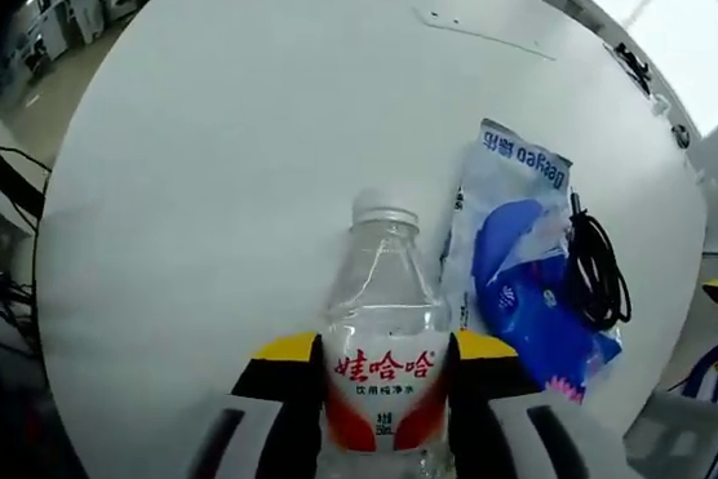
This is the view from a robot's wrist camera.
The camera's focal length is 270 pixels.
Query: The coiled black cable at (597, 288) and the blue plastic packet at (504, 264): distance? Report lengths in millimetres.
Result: 100
